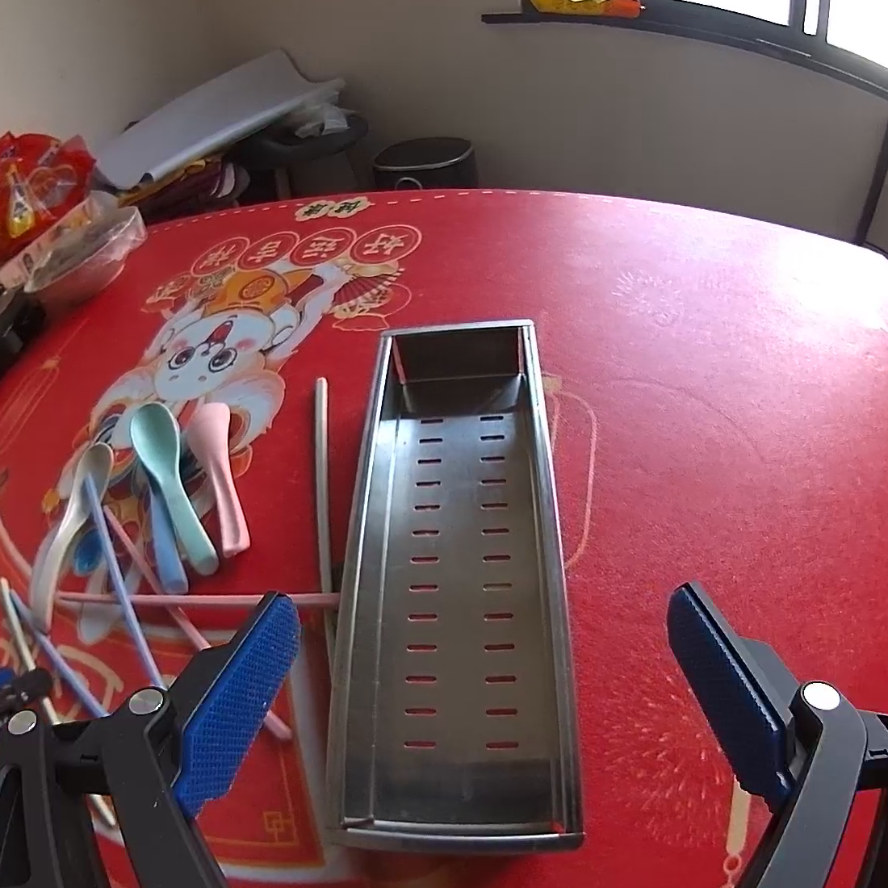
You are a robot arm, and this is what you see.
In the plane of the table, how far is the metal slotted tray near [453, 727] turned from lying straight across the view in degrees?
88
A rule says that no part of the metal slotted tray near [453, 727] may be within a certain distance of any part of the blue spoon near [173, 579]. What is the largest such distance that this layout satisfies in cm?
11.1
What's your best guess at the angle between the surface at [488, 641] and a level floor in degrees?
1
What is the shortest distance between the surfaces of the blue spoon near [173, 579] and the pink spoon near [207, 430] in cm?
2.7
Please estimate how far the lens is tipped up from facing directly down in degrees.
39
